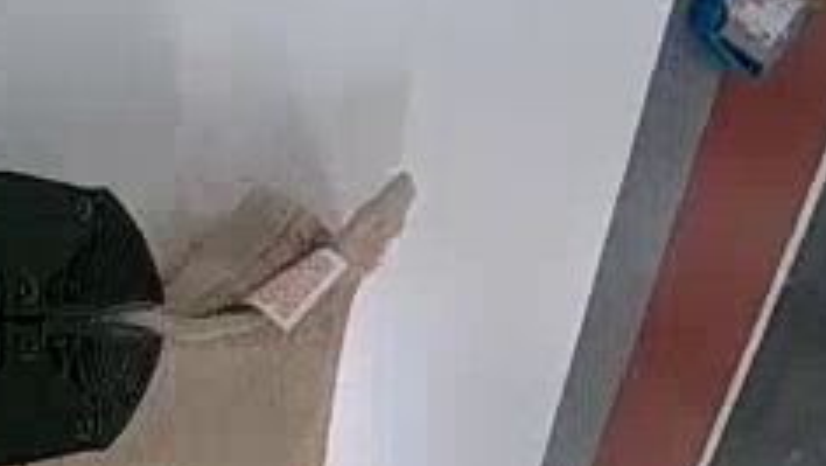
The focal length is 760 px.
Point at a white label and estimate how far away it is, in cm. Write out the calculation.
Pixel: (299, 289)
Endpoints: (268, 314), (332, 250)
Span in pixels = sqrt((332 - 268)^2 + (314 - 250)^2) = 91 px
Physical span ≈ 3.4 cm
Distance from the camera = focal length * physical span / span in pixels = 760 * 3.4 / 91 = 28.4 cm
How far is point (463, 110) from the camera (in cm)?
29.8
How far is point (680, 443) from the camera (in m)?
2.84
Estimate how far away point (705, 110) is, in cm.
195.8
